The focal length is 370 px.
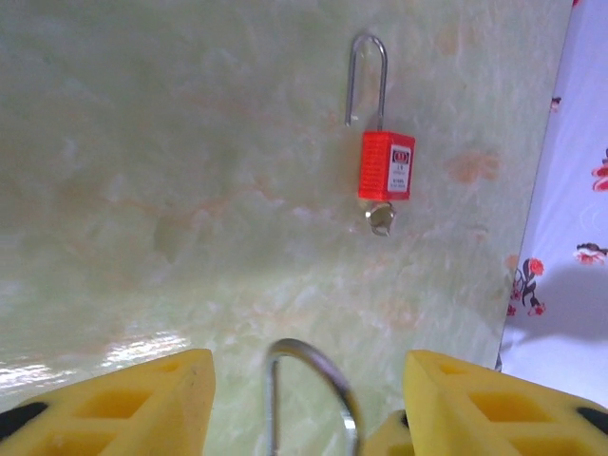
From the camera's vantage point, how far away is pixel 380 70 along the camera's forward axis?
0.25 metres

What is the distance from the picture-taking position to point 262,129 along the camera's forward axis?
18.9 cm

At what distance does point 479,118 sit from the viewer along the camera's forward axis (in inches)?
15.67

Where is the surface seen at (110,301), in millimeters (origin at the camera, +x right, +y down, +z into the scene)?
(-78, 30, 149)

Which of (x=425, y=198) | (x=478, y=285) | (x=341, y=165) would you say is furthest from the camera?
(x=478, y=285)

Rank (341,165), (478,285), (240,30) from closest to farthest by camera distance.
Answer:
(240,30), (341,165), (478,285)

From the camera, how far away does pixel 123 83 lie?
0.14 meters

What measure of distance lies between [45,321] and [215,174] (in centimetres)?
8.8

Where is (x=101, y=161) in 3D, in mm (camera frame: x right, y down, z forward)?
(-75, -24, 137)

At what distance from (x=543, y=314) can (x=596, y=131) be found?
32.5cm

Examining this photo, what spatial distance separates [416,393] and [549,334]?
0.72 m

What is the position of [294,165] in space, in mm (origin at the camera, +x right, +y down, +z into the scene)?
(-6, -35, 210)

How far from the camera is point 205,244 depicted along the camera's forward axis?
17.7 cm

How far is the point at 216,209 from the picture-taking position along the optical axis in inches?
6.98

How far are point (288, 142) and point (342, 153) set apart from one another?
0.05 meters

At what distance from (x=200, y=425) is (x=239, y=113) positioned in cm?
13.7

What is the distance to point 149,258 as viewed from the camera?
0.517ft

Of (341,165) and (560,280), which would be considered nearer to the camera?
(341,165)

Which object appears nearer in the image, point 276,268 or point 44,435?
point 44,435

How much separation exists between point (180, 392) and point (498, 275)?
59.8 cm

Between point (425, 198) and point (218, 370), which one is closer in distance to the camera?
point (218, 370)

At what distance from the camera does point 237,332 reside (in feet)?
0.66

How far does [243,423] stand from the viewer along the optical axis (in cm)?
21.7
